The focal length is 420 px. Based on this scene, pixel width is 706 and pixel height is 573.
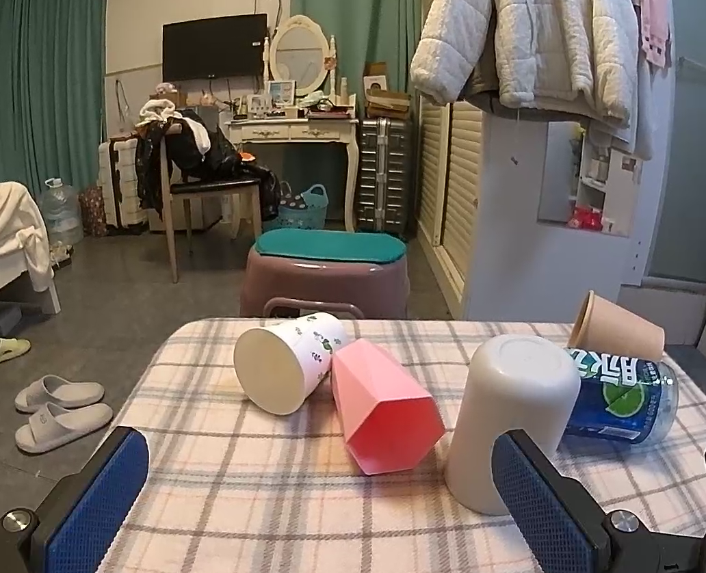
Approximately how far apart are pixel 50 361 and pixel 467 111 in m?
1.839

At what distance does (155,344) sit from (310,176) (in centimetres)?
156.5

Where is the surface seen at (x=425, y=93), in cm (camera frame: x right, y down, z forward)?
(17.7, -45.5, 90.9)

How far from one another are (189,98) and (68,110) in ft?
3.846

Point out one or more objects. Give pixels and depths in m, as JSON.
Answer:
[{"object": "teal cushion", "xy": [331, 245], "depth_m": 0.864}, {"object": "white patterned paper cup", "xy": [287, 368], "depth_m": 0.301}, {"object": "hanging jacket", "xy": [527, 2], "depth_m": 0.822}, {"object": "checked tablecloth", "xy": [301, 535], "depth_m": 0.216}, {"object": "pink faceted cup", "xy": [380, 416], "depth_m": 0.249}]

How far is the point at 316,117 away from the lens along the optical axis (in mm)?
2230

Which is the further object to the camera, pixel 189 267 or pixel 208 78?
pixel 208 78

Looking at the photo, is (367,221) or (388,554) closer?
(388,554)

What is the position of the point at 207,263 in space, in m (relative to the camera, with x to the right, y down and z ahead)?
(-0.749, -0.124, 2.088)

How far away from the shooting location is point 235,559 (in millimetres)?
195

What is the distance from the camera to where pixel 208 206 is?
2.593 meters

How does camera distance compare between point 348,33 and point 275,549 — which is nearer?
point 275,549

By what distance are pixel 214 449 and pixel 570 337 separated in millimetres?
369

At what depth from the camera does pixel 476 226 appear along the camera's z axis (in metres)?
1.277

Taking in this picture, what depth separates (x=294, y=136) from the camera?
225.7 centimetres

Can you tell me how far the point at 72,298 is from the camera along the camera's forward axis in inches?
64.95

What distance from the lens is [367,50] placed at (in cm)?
242.5

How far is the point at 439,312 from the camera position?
5.497ft
